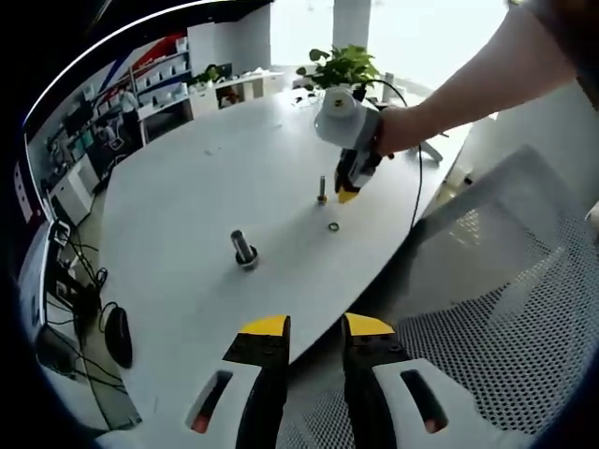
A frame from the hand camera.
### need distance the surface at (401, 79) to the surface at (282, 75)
1941 mm

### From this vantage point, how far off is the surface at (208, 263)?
287 mm

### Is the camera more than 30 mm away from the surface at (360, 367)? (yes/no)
yes

